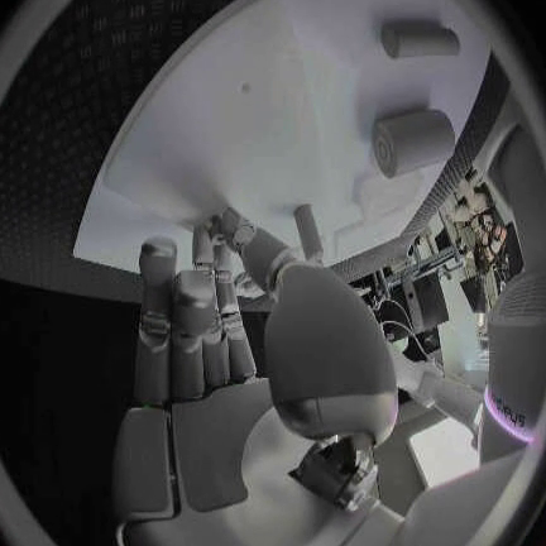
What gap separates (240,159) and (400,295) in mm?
1397

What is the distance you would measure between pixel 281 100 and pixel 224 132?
3.3 cm

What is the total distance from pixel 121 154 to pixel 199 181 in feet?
0.156

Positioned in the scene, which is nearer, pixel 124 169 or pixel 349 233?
pixel 124 169

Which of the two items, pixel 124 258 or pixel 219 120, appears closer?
pixel 219 120

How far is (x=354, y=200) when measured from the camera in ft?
0.570

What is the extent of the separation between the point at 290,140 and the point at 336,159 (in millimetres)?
47

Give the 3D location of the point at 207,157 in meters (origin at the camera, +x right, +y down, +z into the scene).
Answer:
(-0.036, -0.053, 0.083)

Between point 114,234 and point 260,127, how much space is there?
0.446ft

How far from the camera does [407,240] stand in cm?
40.0

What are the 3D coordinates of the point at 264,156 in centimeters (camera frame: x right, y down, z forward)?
(-0.4, -5.9, 9.7)

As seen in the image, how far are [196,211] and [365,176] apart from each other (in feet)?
0.506

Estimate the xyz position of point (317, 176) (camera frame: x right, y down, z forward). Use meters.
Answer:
(0.037, -0.063, 0.128)

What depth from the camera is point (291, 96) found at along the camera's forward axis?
2.84 inches

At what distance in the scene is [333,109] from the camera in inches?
3.27

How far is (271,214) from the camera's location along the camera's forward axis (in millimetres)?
146

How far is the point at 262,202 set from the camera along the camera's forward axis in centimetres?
13.1

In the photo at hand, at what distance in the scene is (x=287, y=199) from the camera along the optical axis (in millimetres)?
138

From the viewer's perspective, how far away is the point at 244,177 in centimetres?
10.5

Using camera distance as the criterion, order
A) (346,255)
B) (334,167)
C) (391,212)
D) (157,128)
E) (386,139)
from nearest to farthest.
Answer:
(157,128), (386,139), (334,167), (391,212), (346,255)

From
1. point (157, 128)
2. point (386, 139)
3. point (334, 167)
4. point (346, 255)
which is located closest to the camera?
point (157, 128)

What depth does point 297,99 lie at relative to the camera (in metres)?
0.074
